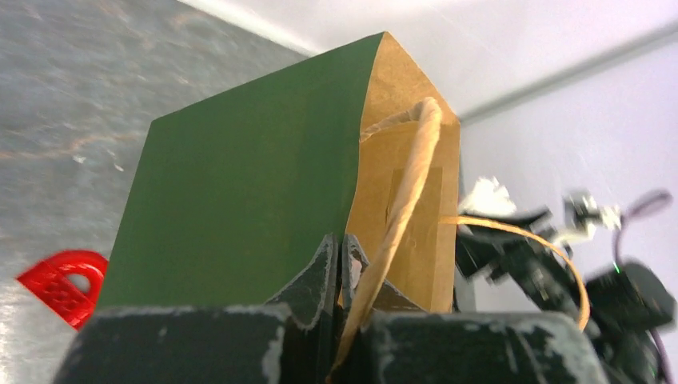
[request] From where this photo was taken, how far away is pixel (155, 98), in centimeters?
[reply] It's roughly 55.5 centimeters from the lens.
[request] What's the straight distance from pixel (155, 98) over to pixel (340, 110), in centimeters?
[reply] roughly 50.1 centimeters
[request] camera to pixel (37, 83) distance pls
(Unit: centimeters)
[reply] Pixel (37, 83) sits about 46.6 centimeters away.
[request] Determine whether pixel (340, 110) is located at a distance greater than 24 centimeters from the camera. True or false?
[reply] false
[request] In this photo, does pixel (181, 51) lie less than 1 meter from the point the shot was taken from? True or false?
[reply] true
